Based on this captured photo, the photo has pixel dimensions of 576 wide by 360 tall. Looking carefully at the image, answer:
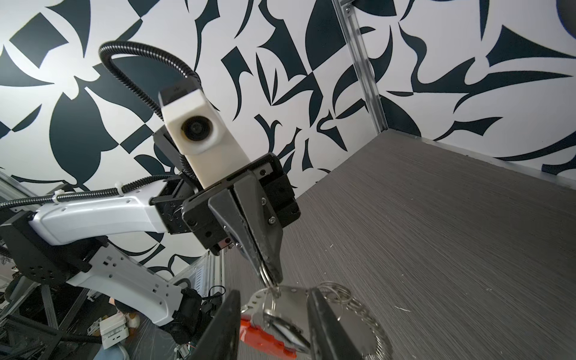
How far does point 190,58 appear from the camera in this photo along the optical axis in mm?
543

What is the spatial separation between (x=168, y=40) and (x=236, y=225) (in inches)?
22.86

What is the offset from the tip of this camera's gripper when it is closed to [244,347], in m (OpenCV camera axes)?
(-0.065, 0.296, 0.356)

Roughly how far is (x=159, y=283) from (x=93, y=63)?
52.5cm

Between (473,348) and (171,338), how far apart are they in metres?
0.684

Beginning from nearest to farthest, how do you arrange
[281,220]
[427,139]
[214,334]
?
[214,334] < [281,220] < [427,139]

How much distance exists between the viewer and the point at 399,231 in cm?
43.6

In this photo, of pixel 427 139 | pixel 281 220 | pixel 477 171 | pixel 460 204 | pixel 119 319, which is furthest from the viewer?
pixel 119 319

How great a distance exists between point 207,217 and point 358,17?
68.0 cm

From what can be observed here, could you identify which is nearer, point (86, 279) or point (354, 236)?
point (86, 279)

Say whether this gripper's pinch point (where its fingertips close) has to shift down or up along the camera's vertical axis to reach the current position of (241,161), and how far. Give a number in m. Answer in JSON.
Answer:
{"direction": "up", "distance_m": 0.068}

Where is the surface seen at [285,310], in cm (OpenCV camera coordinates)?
(0.7, 7.4, 12.4)

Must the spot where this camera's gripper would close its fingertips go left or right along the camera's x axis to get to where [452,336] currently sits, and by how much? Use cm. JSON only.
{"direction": "right", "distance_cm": 25.9}

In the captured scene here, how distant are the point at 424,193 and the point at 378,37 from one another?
0.410 metres

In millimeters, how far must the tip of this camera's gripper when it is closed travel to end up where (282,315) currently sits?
39

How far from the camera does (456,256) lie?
35.2 cm

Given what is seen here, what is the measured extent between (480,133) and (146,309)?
80.6 cm

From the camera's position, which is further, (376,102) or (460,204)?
(376,102)

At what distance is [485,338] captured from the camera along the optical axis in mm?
274

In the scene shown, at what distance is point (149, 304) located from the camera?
407 millimetres

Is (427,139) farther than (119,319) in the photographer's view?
No

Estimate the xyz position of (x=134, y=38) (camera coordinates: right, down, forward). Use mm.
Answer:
(-349, -337, 500)

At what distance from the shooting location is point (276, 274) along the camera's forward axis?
0.412 feet

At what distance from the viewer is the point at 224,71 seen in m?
0.576

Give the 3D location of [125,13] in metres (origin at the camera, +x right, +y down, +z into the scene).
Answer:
(-0.355, -0.377, 0.478)

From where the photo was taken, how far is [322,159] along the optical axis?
77.1cm

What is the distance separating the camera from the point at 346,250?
474 millimetres
